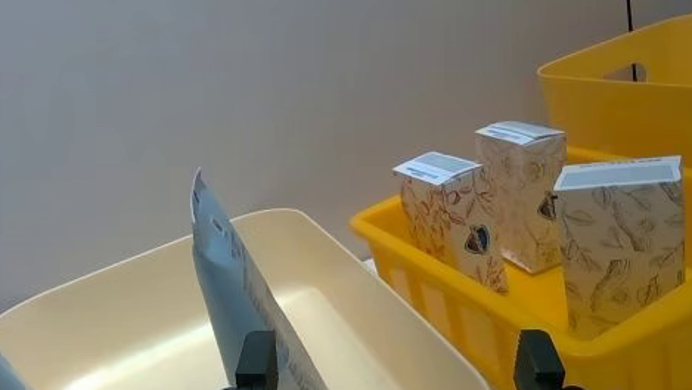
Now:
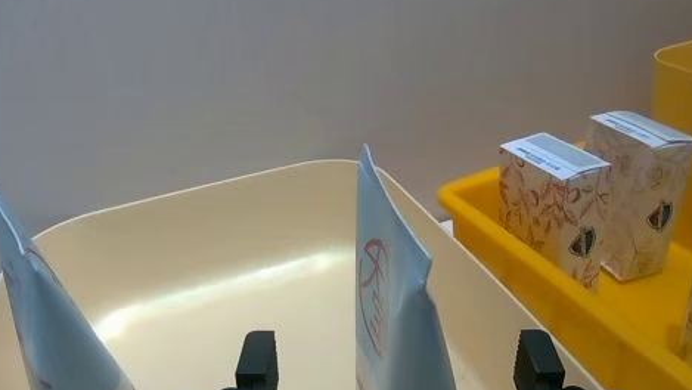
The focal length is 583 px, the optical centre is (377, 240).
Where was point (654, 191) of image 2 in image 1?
[536, 184]
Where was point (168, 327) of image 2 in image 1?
[128, 386]
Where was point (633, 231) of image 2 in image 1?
[529, 224]
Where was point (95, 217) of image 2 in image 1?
[50, 296]
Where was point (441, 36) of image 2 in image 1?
[338, 87]
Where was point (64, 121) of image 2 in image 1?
[11, 214]
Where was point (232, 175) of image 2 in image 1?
[170, 239]
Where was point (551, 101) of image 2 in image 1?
[457, 128]
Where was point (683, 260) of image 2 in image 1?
hidden
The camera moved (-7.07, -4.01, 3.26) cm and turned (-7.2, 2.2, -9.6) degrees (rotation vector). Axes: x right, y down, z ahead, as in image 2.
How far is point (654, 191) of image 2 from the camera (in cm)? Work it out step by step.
In image 1: (536, 184)
Lens distortion: small
With the camera's turn undone = (536, 184) rotated by (7.2, -2.2, 9.6) degrees = (528, 136)
Parallax in x = 528 - 654 = -126 px
Pixels from centre = 528 - 377 = 151 px
Depth = (focal length * move right - pixels from centre * move ahead) / parallax = (583 * (-7.07) - 151 * 3.26) / (-126) = (-4121.81 - 492.26) / (-126) = -4614.07 / (-126) = 36.6 cm
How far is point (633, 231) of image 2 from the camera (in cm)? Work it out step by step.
In image 1: (529, 224)
Lens distortion: small
With the camera's turn undone = (529, 224) rotated by (7.2, -2.2, 9.6) degrees = (513, 175)
Parallax in x = 513 - 633 = -120 px
Pixels from centre = 513 - 377 = 136 px
Depth = (focal length * move right - pixels from centre * move ahead) / parallax = (583 * (-7.07) - 136 * 3.26) / (-120) = (-4121.81 - 443.36) / (-120) = -4565.17 / (-120) = 38.0 cm
